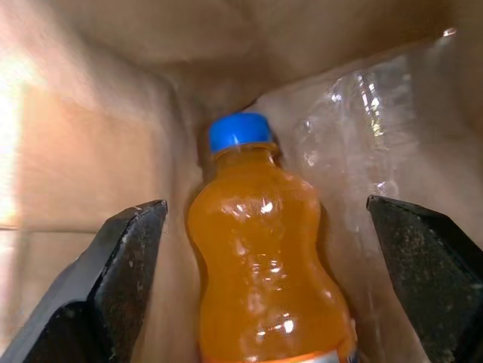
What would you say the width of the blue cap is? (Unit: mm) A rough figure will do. 15 millimetres
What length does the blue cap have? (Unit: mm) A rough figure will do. 27 millimetres
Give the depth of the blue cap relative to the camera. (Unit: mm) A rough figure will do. 129 millimetres
